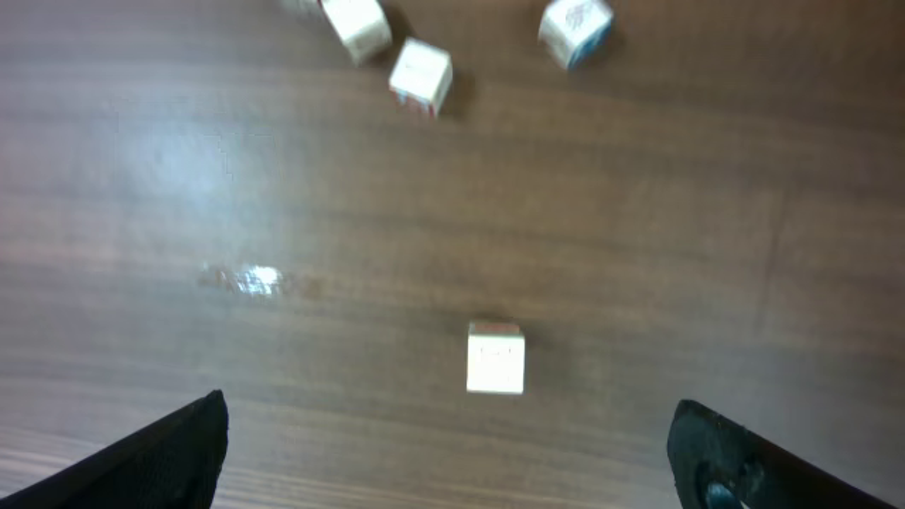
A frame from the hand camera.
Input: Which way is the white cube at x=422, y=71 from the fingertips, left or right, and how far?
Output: 1.8 cm left
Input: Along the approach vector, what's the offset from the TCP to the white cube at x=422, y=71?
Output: 23.1 cm
